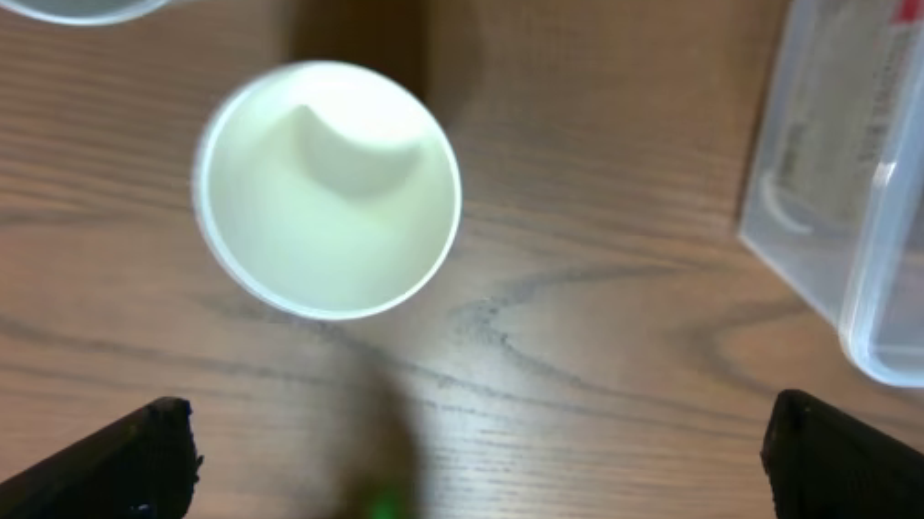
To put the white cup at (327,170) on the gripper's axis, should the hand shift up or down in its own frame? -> Down.
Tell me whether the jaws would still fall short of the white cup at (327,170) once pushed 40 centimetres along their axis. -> Nope.
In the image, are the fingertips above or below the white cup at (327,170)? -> Below.
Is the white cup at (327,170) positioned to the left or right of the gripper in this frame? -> Left.
